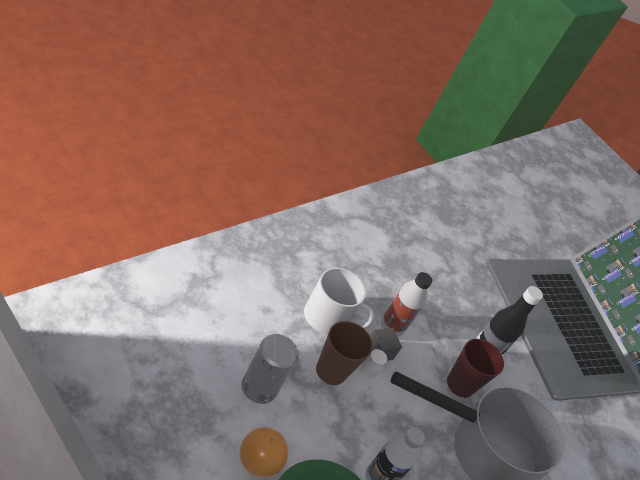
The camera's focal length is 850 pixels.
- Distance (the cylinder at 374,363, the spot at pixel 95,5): 2.25 metres
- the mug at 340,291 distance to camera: 1.64 metres
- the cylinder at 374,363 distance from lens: 1.54 metres
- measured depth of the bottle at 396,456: 1.35 metres
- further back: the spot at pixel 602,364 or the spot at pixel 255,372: the spot at pixel 602,364
